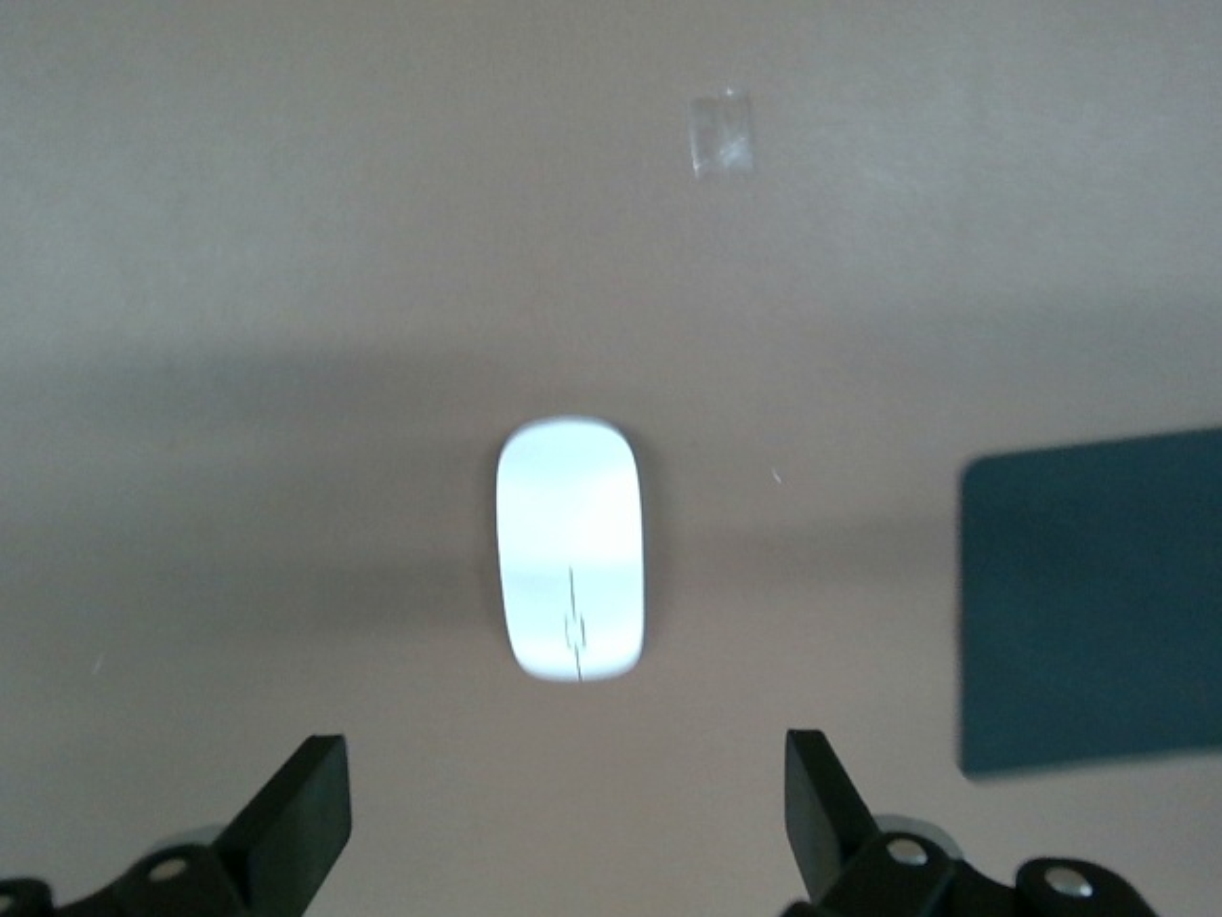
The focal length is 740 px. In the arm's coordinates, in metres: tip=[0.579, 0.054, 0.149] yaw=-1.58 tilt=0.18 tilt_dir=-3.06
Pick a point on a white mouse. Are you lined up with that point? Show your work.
White mouse: at (569, 545)
Going straight down, the gripper lands at: (585, 518)
Gap right in the image ≈ -0.007 m
Gap up in the image ≈ -0.012 m
Image right, in the arm's axes = (cos(yaw), sin(yaw)) = (cos(-1.58), sin(-1.58)) = (-0.009, -1.000)
Image up, in the arm's axes = (-sin(yaw), cos(yaw)) = (1.000, -0.009)
Move = gap right · image right + gap up · image up = -0.007 · (-0.009, -1.000) + (-0.012) · (1.000, -0.009) = (-0.012, 0.007) m
Goal = tip + move = (0.579, 0.054) + (-0.012, 0.007) = (0.567, 0.061) m
Length of the move = √((-0.012)² + 0.007²) = 0.014 m
Lined up (within 0.02 m)? 0.014 < 0.02, so yes
